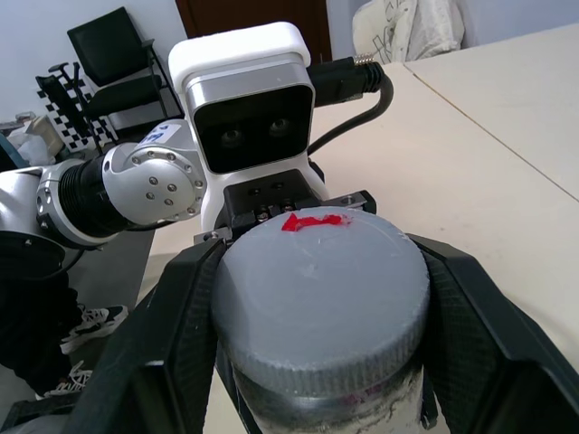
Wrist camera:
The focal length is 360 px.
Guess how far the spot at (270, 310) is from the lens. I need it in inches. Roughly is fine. ~3 inches
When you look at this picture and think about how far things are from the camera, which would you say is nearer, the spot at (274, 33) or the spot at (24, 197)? the spot at (274, 33)
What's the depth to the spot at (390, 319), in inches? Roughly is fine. ~3 inches
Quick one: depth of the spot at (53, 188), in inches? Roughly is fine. ~9 inches
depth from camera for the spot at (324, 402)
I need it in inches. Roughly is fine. ~3 inches
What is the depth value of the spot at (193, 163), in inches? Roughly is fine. ~9 inches
